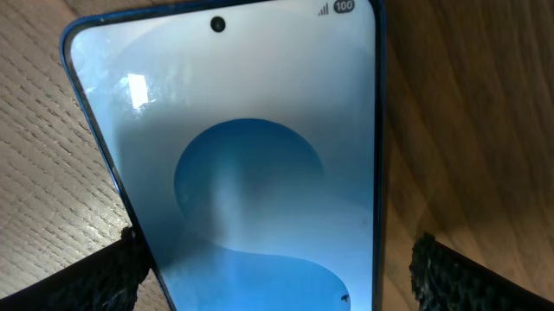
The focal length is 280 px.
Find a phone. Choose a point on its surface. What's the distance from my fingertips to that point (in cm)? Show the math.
Where the fingertips would meet: at (276, 255), depth ≈ 9.5 cm
Phone: at (228, 86), depth ≈ 6.8 cm
Ahead = object depth - fingertip depth = 6.8 - 9.5 = -2.7 cm
Right of the fingertips ≈ -1.1 cm
Down from the fingertips ≈ -5.1 cm
Straight-line distance = √(ahead² + right² + down²) = √((-2.7)² + (-1.1)² + (-5.1)²) = 5.9 cm
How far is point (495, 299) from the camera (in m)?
0.062
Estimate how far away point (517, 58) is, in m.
0.079
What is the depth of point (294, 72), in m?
0.068
